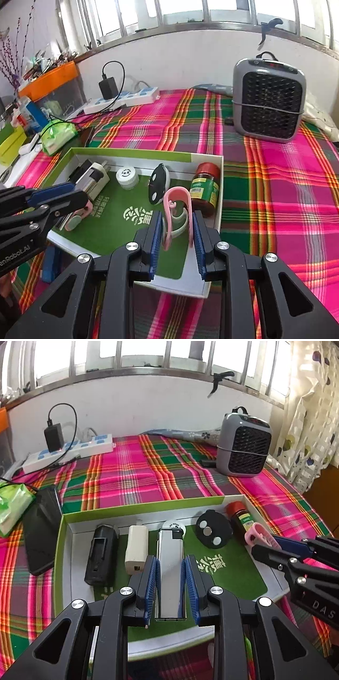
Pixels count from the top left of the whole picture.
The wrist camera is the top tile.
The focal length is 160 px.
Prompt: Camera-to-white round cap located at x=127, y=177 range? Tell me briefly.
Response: It's about 19.3 centimeters away.

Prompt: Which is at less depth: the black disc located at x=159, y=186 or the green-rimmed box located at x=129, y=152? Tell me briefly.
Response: Going with the black disc.

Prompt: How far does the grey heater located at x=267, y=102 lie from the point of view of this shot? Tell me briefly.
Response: The grey heater located at x=267, y=102 sits about 18.4 centimeters away.

